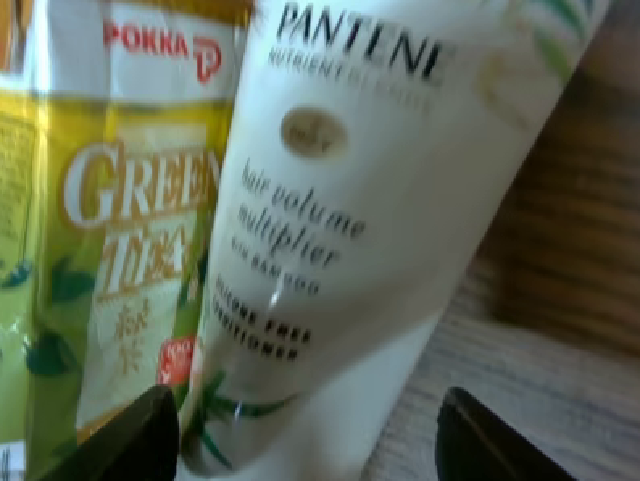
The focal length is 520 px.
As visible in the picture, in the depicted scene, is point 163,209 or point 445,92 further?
point 163,209

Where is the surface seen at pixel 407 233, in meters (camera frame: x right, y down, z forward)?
(0.014, -0.001, 0.086)

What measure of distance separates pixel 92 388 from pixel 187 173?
0.052 metres

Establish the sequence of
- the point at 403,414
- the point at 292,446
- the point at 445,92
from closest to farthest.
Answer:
the point at 445,92, the point at 292,446, the point at 403,414

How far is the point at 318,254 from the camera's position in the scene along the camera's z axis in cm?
8.5

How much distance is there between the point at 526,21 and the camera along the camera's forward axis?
0.077 metres

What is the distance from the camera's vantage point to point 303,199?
0.085 metres

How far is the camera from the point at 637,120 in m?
0.097

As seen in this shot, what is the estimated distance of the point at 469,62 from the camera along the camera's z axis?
78 millimetres

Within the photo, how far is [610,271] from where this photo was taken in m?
0.105

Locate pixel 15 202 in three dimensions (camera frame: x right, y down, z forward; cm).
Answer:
(-5.4, -0.7, 9.0)

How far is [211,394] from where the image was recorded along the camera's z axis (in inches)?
3.74

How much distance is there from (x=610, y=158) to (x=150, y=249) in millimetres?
96

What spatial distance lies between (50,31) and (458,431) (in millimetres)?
92

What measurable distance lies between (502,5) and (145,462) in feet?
0.283

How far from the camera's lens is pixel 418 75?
0.079m

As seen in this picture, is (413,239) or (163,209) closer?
(413,239)

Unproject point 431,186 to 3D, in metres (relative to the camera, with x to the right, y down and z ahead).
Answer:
(0.018, -0.009, 0.084)

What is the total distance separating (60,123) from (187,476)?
69 mm

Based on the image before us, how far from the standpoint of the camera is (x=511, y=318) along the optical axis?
11.5 cm

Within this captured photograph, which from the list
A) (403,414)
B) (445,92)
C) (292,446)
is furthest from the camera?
(403,414)

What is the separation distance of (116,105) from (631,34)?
9.5 centimetres

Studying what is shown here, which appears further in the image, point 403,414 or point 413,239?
point 403,414
